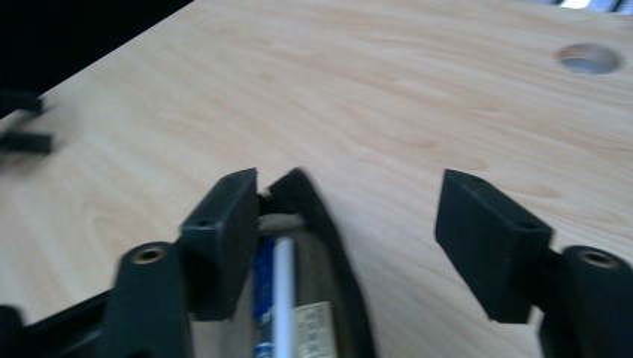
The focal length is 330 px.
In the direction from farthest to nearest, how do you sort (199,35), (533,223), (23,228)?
(199,35) > (23,228) > (533,223)

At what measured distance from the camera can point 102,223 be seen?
0.28 metres

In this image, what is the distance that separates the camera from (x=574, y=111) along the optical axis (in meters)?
0.26

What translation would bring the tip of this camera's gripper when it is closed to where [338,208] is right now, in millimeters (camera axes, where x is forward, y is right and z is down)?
(137, 9, 14)

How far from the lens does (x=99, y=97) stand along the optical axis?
41.1cm

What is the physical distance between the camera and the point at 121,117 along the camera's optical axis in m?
0.38

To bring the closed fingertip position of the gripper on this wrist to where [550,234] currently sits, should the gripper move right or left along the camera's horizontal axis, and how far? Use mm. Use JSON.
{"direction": "right", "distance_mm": 41}

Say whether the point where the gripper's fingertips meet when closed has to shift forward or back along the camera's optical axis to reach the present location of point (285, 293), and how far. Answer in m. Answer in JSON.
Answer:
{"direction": "forward", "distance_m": 0.092}

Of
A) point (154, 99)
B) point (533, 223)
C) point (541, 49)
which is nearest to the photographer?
point (533, 223)

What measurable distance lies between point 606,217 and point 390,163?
0.475ft

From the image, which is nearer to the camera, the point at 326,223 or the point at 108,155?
the point at 326,223

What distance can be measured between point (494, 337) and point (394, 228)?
8.6 centimetres

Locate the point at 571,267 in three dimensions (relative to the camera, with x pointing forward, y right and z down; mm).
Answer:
(63, 50, 17)

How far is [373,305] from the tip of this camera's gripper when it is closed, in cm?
11.7

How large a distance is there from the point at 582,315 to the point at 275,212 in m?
0.19

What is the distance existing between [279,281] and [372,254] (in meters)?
0.07

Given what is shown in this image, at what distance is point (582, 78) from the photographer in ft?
0.93

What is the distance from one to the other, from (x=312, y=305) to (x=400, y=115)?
0.19 metres

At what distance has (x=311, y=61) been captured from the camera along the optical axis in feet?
1.23

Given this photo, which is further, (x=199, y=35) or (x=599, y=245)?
(x=199, y=35)

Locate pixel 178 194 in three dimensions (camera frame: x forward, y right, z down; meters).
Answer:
(0.286, -0.121, 0.013)

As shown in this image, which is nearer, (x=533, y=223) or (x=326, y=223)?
(x=533, y=223)

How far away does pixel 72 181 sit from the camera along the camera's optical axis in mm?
323

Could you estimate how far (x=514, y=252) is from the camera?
7.0 cm

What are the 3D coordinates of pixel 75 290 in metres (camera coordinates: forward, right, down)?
(0.247, -0.184, 0.085)

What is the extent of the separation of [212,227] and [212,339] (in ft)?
0.54

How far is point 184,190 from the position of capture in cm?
28.8
